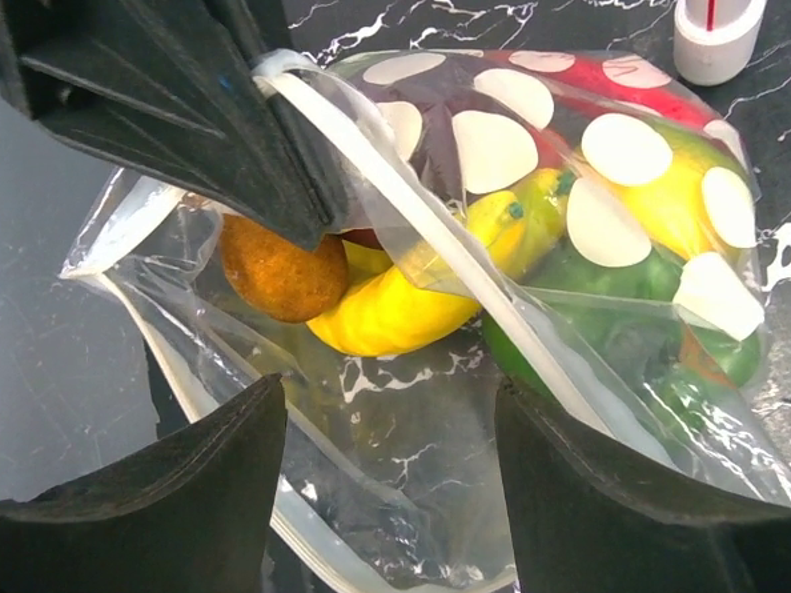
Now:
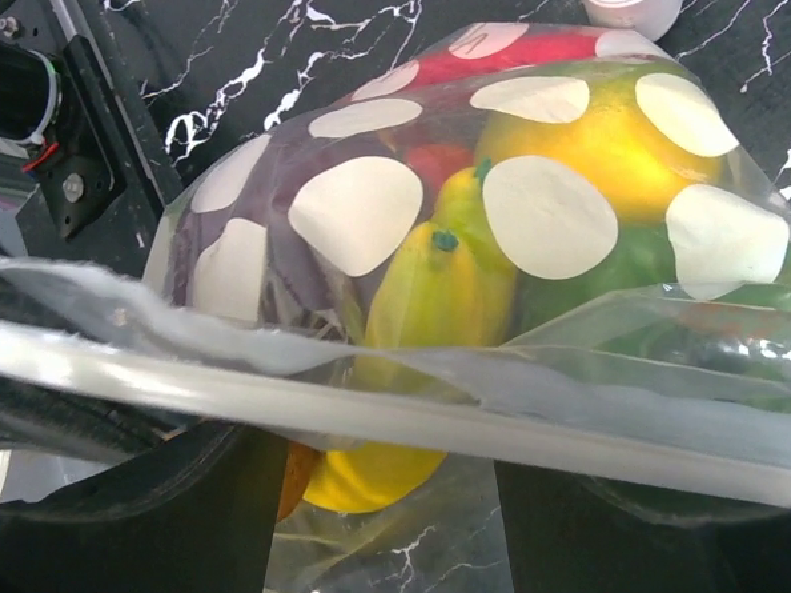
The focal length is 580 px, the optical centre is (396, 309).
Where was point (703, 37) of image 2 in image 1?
[759, 91]
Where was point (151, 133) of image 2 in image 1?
hidden
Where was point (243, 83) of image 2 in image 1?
[358, 38]
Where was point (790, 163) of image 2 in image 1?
out of view
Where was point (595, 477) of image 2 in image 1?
on the gripper
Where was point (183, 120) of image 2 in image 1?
hidden
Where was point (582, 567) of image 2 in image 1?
on the gripper
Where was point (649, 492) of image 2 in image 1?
on the gripper
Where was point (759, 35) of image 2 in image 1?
out of view
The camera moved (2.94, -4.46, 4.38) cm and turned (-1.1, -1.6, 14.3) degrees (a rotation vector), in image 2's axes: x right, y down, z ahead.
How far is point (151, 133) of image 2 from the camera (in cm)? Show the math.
Match in image 1: hidden, so can't triangulate
Estimated depth ≈ 37.0 cm
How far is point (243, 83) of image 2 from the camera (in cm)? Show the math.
Match in image 1: (358, 38)
Lens distortion: small
With the camera's turn undone = (358, 38) rotated by (1.1, 1.6, -14.3) degrees = (306, 41)
Shift in x = 306 - 243 = 63 px
Pixels from centre = 306 - 396 = -90 px
Depth = (focal length · move right - pixels from centre · move ahead) / shift = (580 · 2.94 - (-90) · 4.38) / 63 = (1705.2 - (-394.2)) / 63 = 2099.4 / 63 = 33.3 cm
